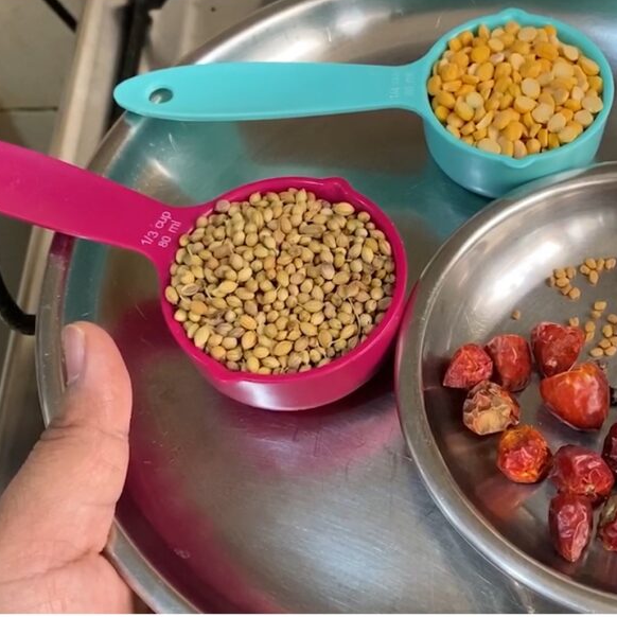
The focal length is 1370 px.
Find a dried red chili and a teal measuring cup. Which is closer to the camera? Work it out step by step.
Dried red chili: at (581, 473), depth ≈ 36.9 cm
Teal measuring cup: at (366, 94), depth ≈ 41.7 cm
Comparison: 36.9 < 41.7
Closer: dried red chili
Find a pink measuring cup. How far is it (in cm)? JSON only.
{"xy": [158, 243], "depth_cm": 39.4}
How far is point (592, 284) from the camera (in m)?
0.41
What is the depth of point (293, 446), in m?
0.39
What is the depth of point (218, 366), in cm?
37.2
